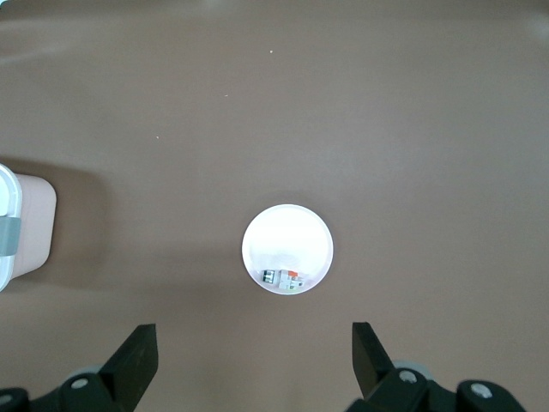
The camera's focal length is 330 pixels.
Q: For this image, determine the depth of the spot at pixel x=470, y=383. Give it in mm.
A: I'd say 102 mm.
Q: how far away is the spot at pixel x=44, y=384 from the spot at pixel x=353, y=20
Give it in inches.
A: My estimate is 40.0 in.
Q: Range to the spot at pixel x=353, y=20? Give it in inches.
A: Close to 26.7 in.
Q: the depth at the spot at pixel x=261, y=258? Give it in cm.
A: About 69.3 cm.
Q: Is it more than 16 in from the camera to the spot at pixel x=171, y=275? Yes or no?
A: yes
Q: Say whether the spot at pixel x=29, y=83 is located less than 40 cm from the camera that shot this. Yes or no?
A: no
